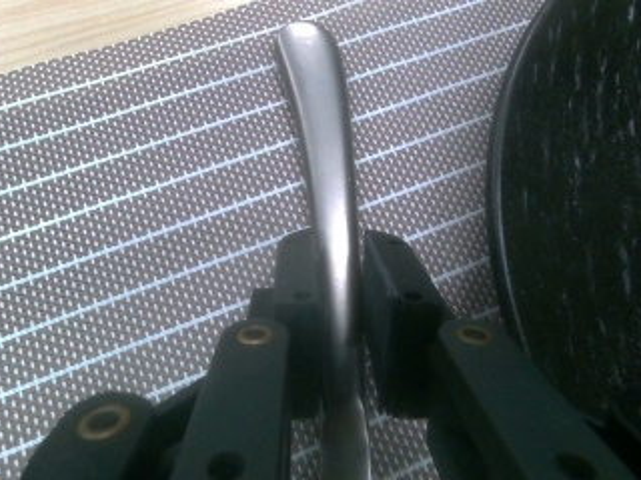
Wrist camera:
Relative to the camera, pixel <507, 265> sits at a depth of 9.3 cm.
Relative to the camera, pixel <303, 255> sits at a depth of 8.9 cm.
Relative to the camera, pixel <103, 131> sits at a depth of 11.7 cm.
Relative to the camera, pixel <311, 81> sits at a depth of 10.3 cm.
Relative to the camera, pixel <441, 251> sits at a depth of 11.8 cm.
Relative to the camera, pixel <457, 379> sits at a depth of 6.4 cm.
